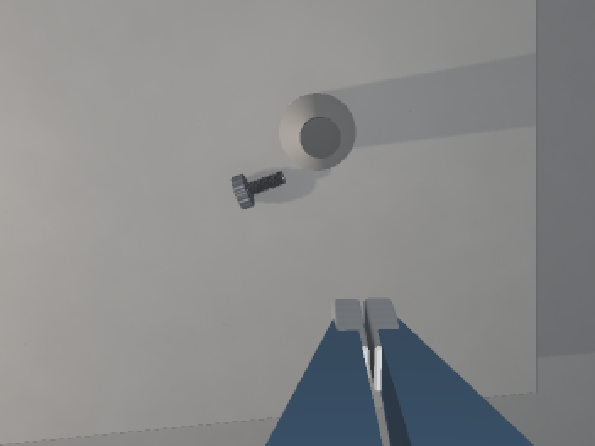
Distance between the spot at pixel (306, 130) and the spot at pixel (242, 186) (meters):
0.19 meters
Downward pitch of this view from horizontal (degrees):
76 deg
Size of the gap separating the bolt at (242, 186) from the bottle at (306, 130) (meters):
0.03 meters
